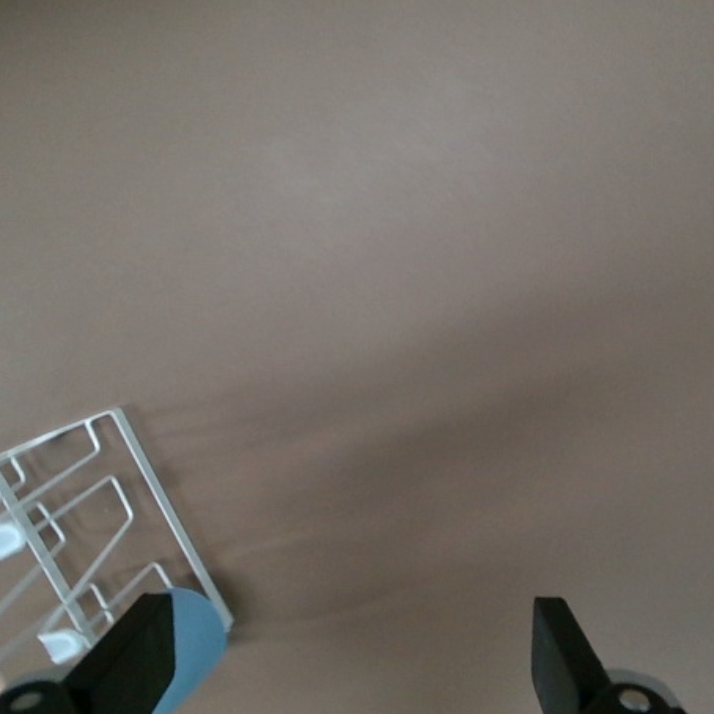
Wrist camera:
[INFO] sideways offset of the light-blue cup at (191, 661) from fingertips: left by 15.1 centimetres
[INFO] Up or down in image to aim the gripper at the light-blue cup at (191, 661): down
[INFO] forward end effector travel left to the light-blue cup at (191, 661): 29.6 centimetres
